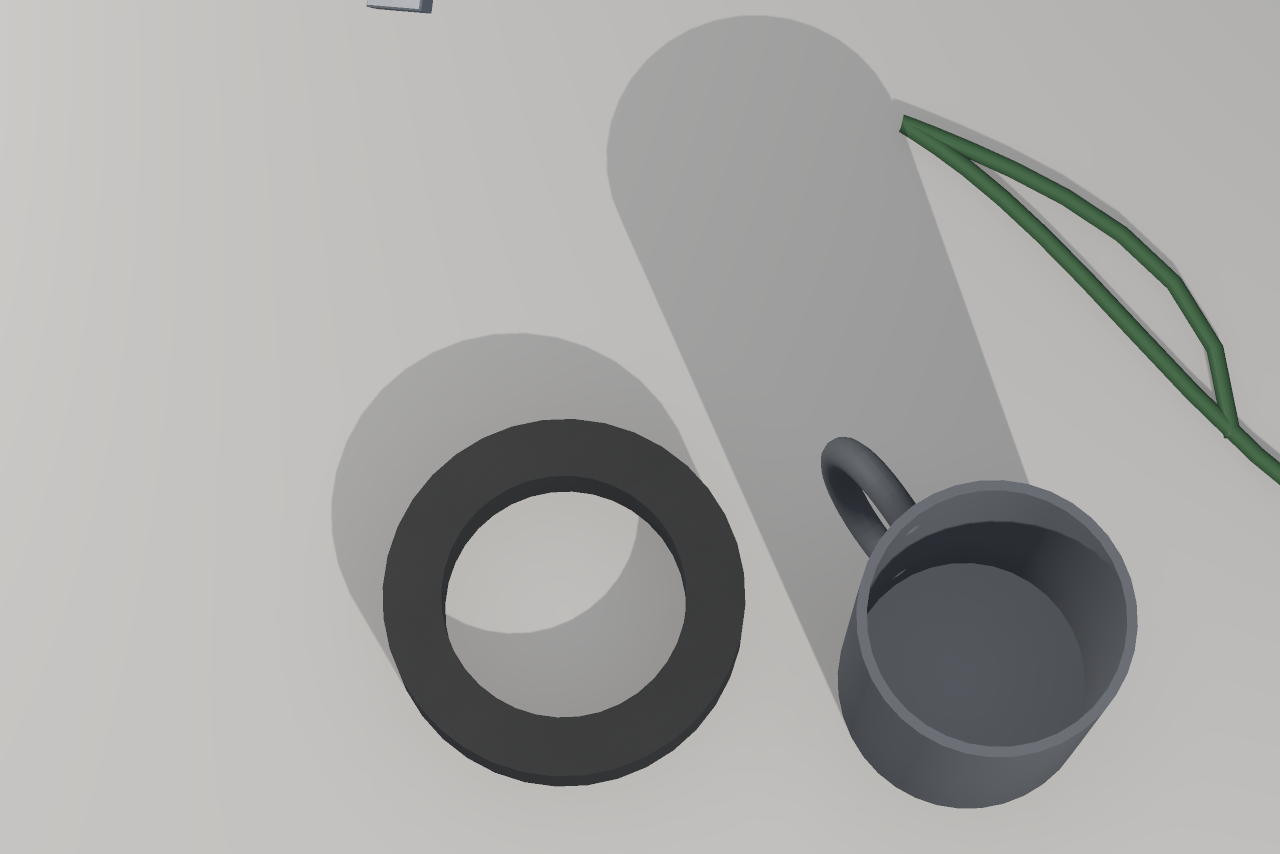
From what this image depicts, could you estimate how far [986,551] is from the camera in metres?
1.193

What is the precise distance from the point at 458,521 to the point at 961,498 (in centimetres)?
17.2

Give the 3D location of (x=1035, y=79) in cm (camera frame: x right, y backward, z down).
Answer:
(12.9, -125.4, -11.3)

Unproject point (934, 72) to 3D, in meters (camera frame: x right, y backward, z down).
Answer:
(0.096, -1.254, -0.115)

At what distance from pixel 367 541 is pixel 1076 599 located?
0.224m

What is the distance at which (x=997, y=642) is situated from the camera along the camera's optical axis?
1.208m

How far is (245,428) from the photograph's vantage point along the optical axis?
1229 millimetres

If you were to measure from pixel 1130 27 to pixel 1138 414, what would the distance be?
0.130m

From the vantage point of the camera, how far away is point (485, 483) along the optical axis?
120.0cm

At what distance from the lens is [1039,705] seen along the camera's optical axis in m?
1.204

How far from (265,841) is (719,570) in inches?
6.48

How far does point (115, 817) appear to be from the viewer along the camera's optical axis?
3.940ft

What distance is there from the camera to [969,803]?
3.901ft

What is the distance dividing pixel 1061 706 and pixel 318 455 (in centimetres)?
24.8

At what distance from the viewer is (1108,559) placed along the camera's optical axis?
110.5cm

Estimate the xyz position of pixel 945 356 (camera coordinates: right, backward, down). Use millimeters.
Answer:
(98, -1233, -23)

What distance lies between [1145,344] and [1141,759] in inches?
5.22

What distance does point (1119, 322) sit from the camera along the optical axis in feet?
4.038
